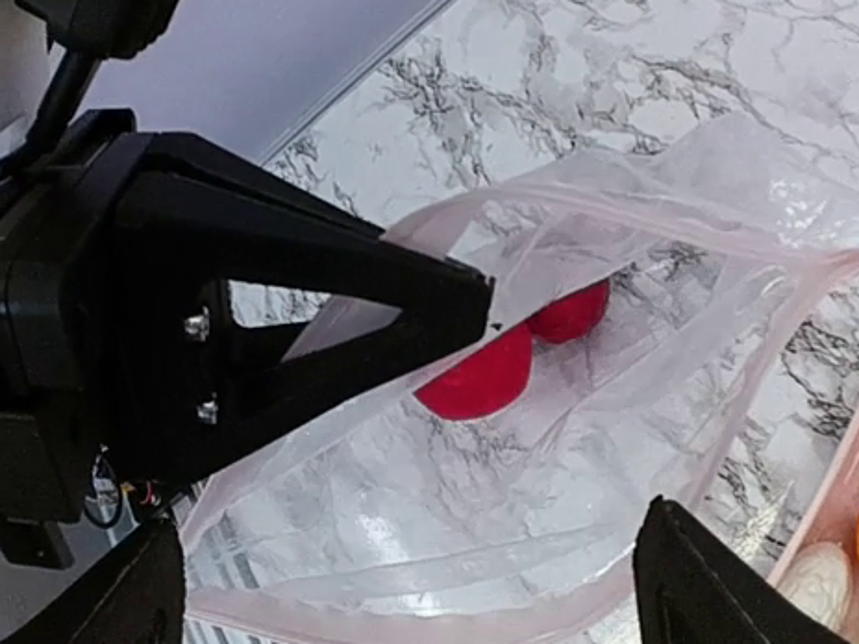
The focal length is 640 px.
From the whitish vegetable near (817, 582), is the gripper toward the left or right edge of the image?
left
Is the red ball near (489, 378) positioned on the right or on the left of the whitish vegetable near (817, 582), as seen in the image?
left
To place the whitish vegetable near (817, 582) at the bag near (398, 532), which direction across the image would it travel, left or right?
left
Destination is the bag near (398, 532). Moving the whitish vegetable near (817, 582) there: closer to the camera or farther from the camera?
farther
